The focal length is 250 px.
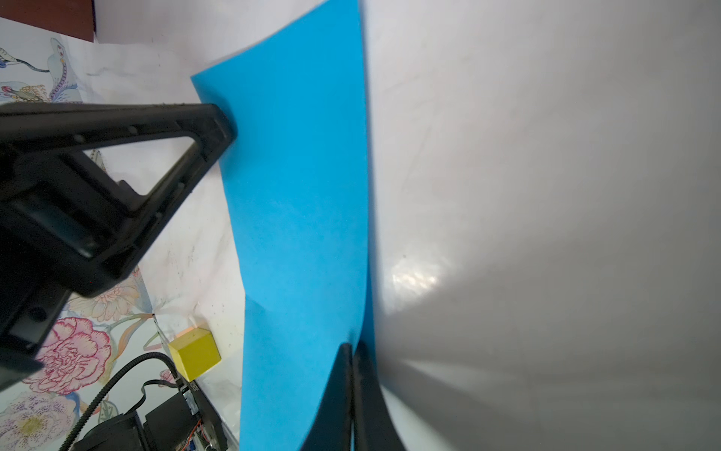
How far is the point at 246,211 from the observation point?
0.12m

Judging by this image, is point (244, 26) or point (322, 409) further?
point (244, 26)

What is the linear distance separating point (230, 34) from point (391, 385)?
0.14m

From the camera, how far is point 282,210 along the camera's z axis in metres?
0.10

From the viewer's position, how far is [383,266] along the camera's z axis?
3.03 inches

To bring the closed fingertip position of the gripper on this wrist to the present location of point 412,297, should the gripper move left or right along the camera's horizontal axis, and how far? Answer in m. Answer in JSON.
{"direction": "right", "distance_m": 0.019}

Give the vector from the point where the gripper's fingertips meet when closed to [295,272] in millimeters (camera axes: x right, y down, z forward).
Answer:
(-23, -27, 13)

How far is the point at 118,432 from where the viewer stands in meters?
0.34

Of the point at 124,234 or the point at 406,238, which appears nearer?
the point at 406,238

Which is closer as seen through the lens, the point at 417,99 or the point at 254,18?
the point at 417,99

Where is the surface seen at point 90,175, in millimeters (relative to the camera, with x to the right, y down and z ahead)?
(-109, -15, 105)

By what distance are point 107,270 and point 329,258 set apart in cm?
9.4

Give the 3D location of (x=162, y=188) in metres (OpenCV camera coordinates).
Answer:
(-0.082, -0.010, 0.109)

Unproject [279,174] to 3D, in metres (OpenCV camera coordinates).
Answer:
(-0.027, -0.014, 0.096)

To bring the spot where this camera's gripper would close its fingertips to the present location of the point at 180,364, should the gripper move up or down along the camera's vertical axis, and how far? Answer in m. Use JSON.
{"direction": "down", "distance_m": 0.082}

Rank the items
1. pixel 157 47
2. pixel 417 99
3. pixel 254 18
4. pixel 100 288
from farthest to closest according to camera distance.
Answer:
pixel 157 47 → pixel 100 288 → pixel 254 18 → pixel 417 99

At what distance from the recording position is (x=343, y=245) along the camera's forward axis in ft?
0.28

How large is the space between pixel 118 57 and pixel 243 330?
249mm

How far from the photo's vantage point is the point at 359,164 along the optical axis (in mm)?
71

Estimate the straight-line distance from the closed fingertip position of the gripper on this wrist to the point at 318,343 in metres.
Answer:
0.02

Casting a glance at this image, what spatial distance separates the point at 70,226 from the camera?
9.5cm

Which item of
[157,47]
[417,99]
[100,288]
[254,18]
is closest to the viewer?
[417,99]

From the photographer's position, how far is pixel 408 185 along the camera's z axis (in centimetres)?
6.3

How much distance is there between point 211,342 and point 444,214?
0.895 feet

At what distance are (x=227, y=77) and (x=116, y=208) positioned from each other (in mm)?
72

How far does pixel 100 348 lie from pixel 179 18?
747mm

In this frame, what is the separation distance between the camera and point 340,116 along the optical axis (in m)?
0.07
